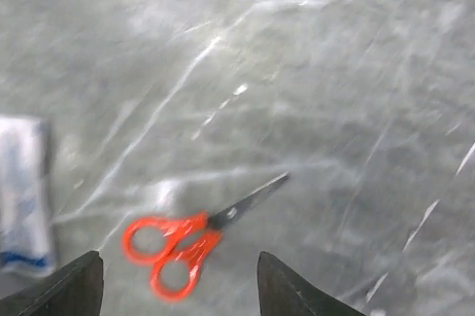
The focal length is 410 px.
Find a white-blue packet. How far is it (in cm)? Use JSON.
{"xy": [17, 139], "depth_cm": 20.2}
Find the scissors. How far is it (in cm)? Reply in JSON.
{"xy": [175, 230], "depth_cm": 20.6}
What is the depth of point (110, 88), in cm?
19.6
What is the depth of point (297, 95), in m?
0.180
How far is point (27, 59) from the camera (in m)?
0.200
